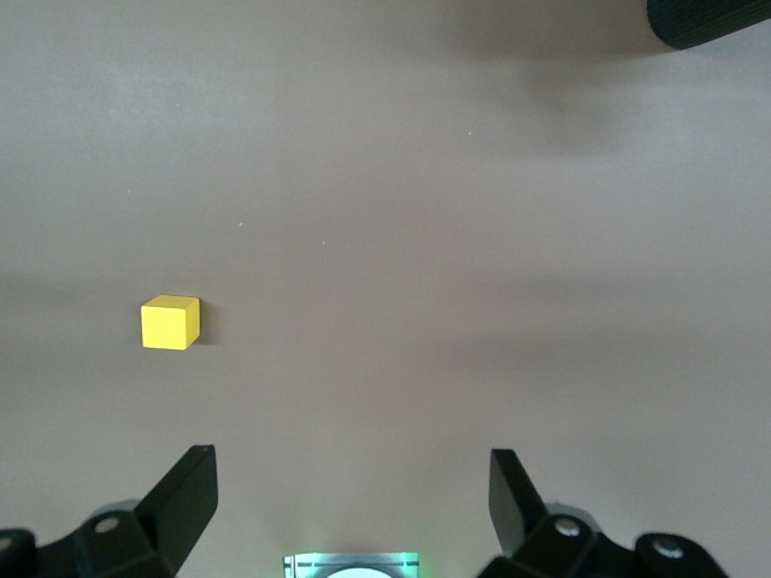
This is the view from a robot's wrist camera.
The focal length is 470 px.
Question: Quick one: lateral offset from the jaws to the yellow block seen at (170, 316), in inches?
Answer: left 9.1 inches

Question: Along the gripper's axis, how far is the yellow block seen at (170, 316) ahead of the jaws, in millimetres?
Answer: roughly 361 millimetres

